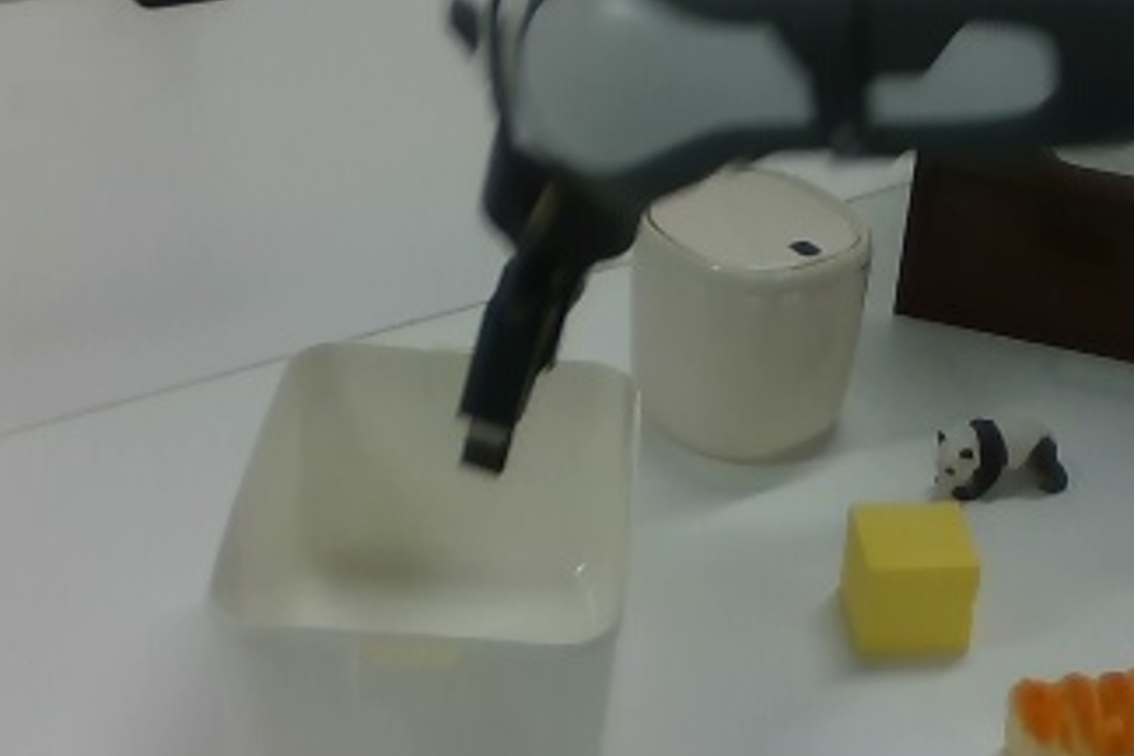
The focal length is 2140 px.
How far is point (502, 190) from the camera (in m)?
0.942
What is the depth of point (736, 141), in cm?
74.5
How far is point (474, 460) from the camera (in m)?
0.998
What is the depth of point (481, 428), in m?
0.985
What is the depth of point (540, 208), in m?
0.934
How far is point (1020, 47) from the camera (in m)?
0.678
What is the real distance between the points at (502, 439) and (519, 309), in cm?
8.1
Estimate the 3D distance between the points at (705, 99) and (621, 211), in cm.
20.8
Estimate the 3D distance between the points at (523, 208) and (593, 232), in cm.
3.2
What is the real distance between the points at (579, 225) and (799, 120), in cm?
23.1
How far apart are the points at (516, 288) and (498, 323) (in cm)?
2.9
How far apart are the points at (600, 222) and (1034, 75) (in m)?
0.306
